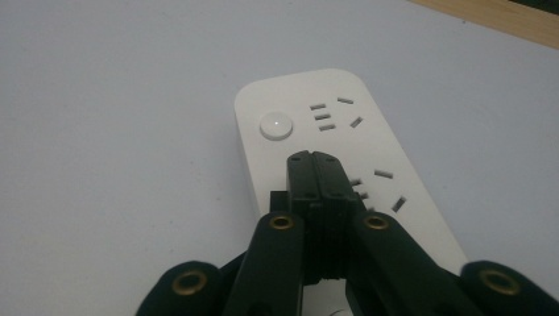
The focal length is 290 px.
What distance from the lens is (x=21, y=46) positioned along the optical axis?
0.643 ft

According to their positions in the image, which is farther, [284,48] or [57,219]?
[284,48]

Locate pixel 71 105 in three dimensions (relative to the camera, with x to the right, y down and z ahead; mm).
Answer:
(-124, -31, 171)

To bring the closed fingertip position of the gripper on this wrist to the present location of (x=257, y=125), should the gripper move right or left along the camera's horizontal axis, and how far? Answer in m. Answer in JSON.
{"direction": "left", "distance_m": 0.018}

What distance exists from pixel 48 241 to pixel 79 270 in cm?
2.2

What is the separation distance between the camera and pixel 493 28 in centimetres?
22.9

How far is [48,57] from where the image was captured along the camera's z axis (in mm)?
192

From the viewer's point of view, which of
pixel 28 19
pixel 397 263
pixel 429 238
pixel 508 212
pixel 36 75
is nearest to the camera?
pixel 397 263

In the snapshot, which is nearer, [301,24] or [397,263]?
[397,263]

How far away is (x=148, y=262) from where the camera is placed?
0.412ft

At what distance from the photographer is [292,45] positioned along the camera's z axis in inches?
8.15

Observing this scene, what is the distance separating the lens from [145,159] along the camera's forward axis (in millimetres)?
153

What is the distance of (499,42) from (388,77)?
10.3 cm

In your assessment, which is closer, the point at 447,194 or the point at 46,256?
the point at 46,256

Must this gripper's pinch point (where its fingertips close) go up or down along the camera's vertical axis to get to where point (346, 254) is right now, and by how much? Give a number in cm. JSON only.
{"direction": "down", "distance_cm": 1.9}

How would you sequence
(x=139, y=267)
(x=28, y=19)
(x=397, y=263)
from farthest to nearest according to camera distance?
1. (x=28, y=19)
2. (x=139, y=267)
3. (x=397, y=263)

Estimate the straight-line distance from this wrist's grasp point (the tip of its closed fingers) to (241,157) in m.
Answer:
0.03

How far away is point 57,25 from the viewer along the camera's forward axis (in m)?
0.21

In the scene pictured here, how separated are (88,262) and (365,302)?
0.392ft

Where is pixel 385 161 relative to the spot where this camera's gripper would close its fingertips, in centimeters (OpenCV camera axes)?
(3.6, -0.5, 0.8)

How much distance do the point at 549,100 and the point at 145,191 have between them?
256 millimetres

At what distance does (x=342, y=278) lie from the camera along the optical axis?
0.253 feet

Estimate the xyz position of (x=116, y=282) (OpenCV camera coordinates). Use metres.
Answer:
(-0.069, 0.053, 0.121)

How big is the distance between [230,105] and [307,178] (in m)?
0.11

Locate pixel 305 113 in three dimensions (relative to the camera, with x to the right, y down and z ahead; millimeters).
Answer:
(12, -20, 132)

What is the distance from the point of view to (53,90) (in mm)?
177

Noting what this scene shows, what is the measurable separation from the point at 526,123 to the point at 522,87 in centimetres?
3.3
